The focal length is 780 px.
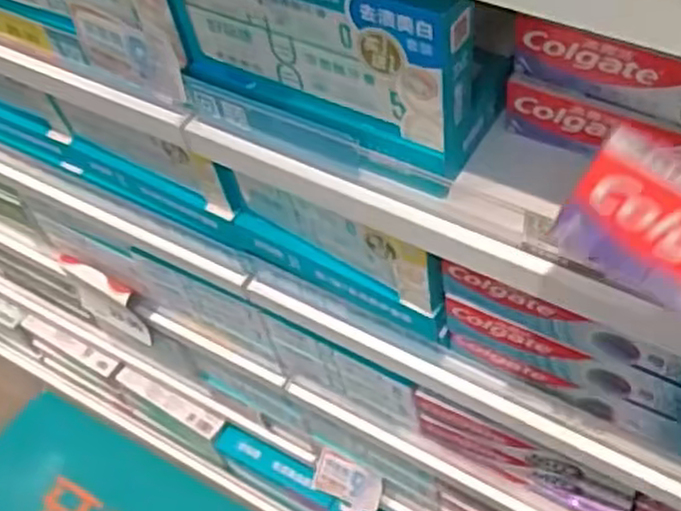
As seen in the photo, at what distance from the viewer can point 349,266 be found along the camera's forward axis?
68.2 centimetres

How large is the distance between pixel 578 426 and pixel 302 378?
0.40 metres

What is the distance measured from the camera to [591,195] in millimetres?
341

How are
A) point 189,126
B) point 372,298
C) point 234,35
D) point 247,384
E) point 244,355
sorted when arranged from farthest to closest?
point 247,384
point 244,355
point 372,298
point 189,126
point 234,35

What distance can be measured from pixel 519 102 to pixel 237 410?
0.84 m

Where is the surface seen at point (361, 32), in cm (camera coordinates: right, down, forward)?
(1.3, -13.7, 47.4)

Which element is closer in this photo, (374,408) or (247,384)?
(374,408)

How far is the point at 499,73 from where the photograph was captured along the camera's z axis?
1.803ft

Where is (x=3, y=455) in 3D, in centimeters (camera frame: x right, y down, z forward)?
(-68.0, 40.4, 163.6)

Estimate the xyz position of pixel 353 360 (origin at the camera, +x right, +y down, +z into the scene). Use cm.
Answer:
(1.5, 11.3, 84.0)

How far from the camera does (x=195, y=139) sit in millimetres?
626

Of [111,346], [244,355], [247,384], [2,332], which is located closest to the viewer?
[244,355]

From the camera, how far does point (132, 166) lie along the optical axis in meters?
0.80

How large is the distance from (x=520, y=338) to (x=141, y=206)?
0.43m

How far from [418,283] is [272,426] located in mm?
644

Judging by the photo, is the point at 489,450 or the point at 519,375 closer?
the point at 519,375

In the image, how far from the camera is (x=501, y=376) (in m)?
0.69

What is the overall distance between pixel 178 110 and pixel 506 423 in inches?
16.41

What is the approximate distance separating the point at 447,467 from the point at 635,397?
0.40 meters

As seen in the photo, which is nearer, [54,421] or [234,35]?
[234,35]

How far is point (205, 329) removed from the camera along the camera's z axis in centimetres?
102.4

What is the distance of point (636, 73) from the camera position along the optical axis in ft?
1.56

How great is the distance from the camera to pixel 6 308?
5.141 ft
